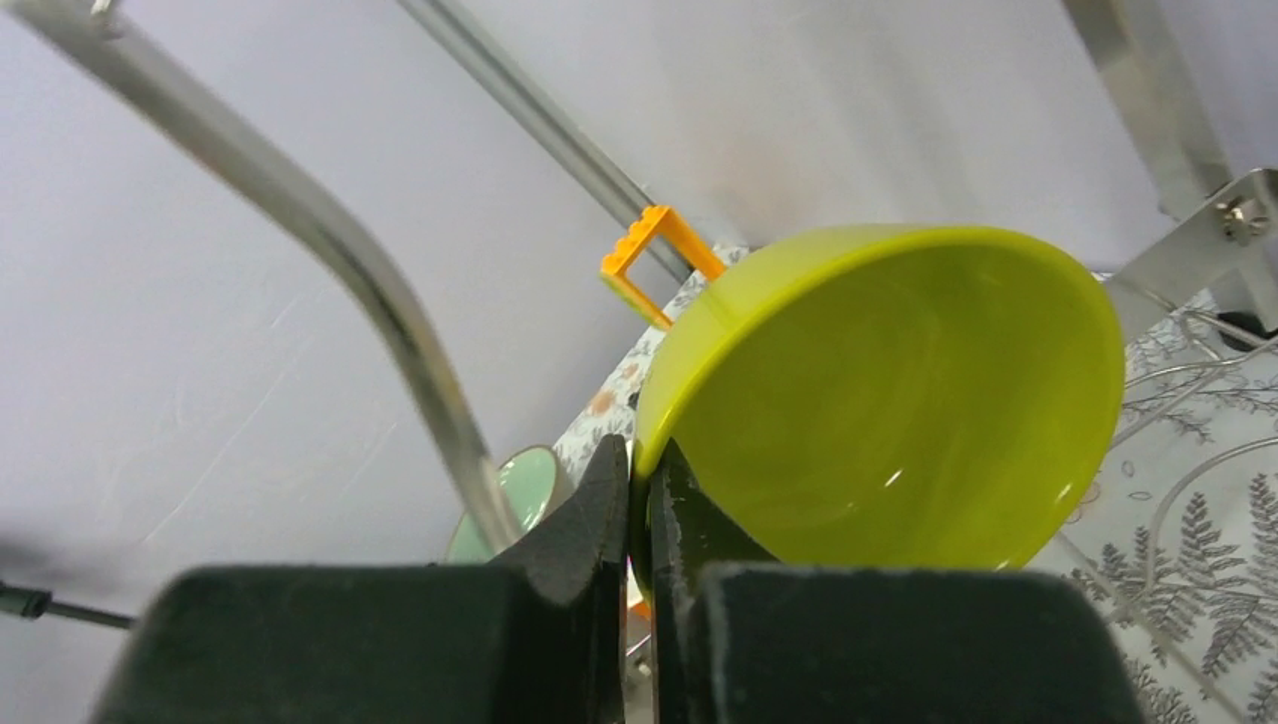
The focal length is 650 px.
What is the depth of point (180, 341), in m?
0.514
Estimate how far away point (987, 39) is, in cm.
24.5
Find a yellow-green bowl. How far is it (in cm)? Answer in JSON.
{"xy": [885, 383], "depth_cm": 17.7}
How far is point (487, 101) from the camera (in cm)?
57.3
